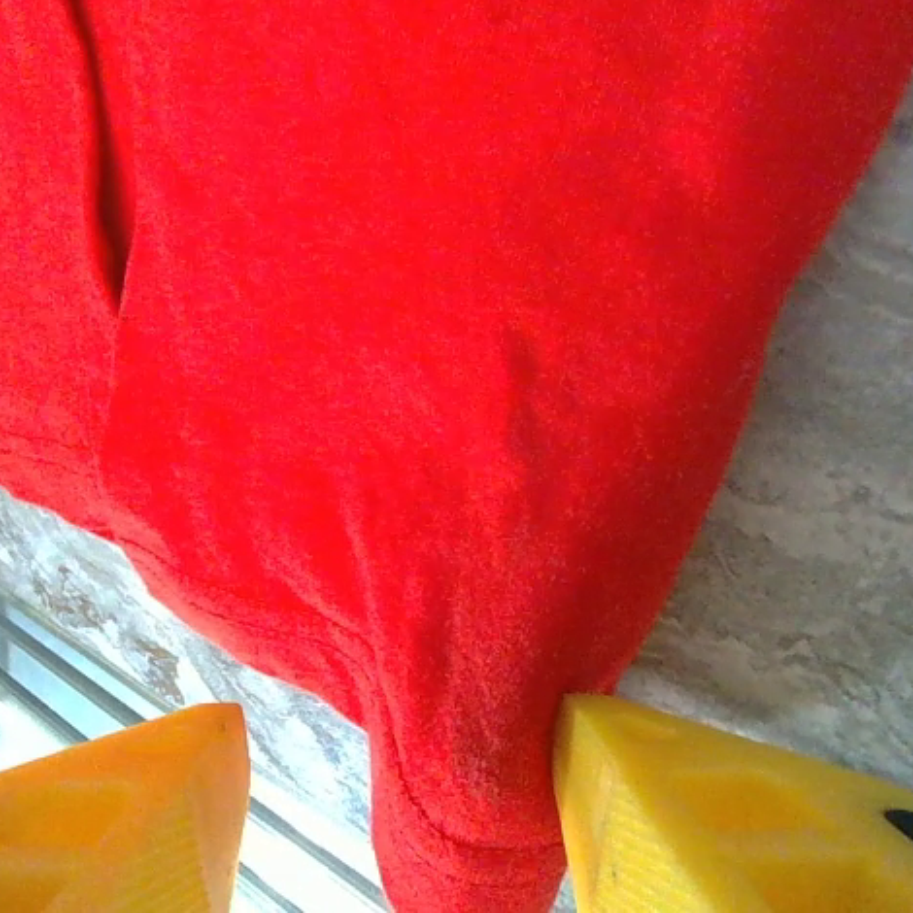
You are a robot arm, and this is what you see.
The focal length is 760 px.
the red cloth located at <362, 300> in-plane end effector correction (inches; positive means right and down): (-0.2, -1.8)
